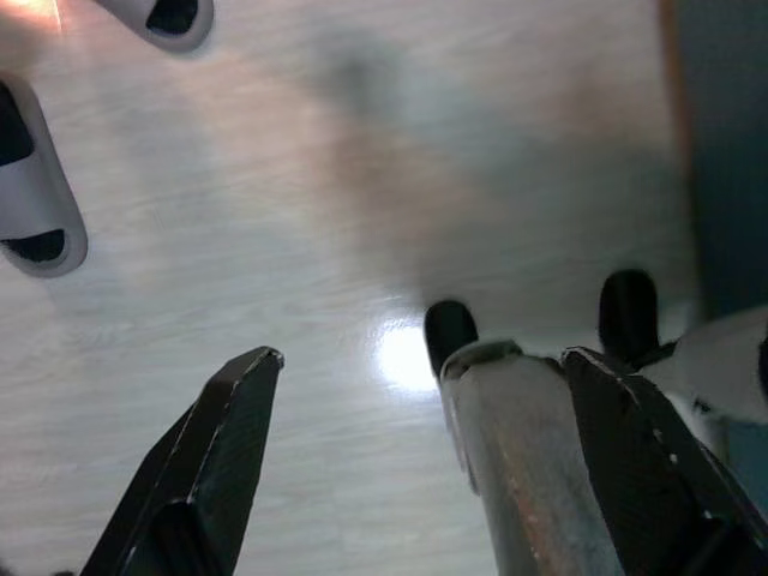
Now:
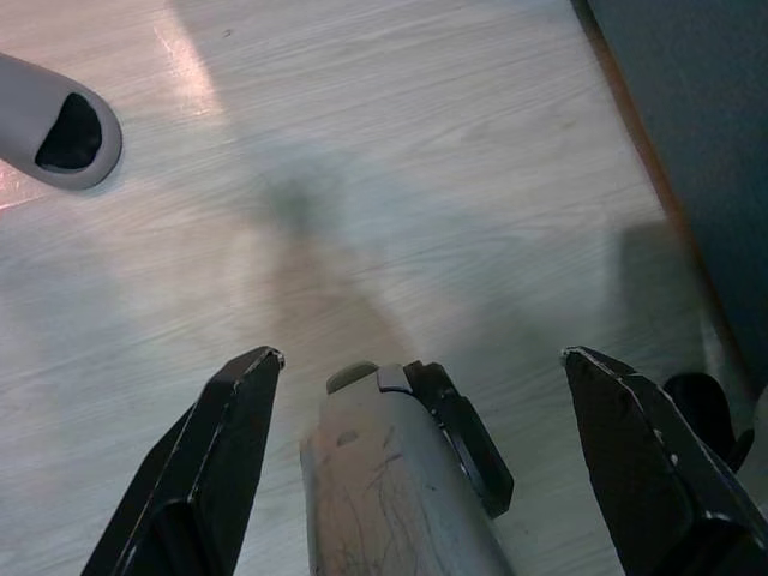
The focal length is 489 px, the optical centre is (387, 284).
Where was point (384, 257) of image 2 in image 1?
[423, 140]
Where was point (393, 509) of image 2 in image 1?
moved
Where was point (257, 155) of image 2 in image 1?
[326, 37]
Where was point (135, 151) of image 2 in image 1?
[225, 23]
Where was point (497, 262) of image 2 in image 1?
[518, 156]
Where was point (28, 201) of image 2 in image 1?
[138, 58]
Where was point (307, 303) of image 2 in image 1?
[356, 171]
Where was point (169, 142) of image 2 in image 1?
[253, 16]
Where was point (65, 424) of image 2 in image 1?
[166, 242]
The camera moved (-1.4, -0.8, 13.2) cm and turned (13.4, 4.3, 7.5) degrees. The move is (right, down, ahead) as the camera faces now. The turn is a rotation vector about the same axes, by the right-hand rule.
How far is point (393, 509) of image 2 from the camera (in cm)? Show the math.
Match in image 1: it moved, so can't triangulate
Estimated depth ≈ 15.0 cm
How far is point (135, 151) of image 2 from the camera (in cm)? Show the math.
Match in image 1: (225, 23)
Lens distortion: small
With the camera's turn undone = (225, 23) rotated by (-13.4, -4.3, -7.5) degrees = (175, 174)
Shift in x = 175 − 135 = 40 px
Pixels from centre = 175 − 387 = -212 px
Depth = (focal length × move right − pixels from centre × move ahead) ÷ shift = (489 × (-1.4) − (-212) × 13.2) ÷ 40 = (-684.6 − (-2798.4)) ÷ 40 = 2113.8 ÷ 40 = 52.8 cm
